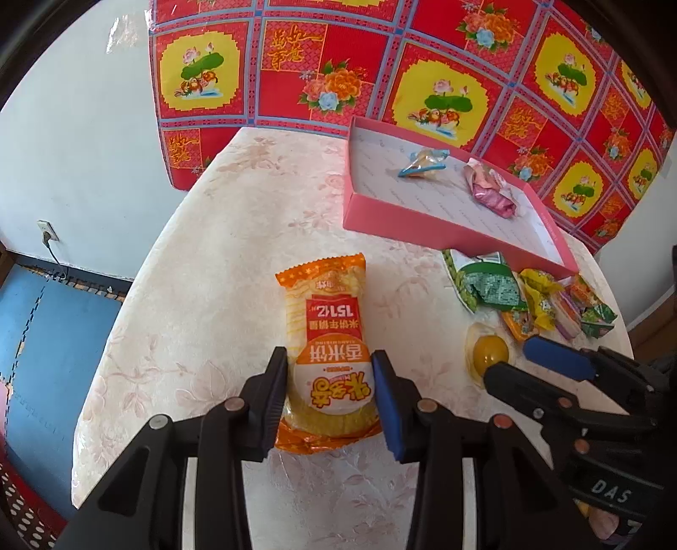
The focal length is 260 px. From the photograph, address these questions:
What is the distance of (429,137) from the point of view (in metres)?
0.27

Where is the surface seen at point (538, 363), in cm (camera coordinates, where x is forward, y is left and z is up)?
(12.5, -14.1, -5.0)

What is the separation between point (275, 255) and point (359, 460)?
0.13 m

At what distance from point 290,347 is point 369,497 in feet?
0.28

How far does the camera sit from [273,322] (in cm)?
13.8

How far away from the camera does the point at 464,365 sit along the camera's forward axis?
0.14m

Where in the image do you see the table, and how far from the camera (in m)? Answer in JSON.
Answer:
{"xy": [220, 262], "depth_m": 0.150}

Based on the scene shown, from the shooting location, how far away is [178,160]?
305mm

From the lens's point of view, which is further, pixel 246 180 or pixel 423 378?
pixel 246 180

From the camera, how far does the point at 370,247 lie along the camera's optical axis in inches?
7.23

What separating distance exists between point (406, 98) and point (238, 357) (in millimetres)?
309

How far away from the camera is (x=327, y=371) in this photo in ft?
0.35

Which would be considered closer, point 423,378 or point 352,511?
point 352,511

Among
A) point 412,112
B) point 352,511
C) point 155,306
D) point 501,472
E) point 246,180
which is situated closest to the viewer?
point 501,472

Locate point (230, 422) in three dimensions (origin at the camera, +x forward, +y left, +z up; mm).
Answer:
(68, 30, -41)

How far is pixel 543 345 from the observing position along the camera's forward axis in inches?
4.81

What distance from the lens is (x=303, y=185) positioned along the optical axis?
0.21 meters

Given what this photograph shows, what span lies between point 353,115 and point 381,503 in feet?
1.13
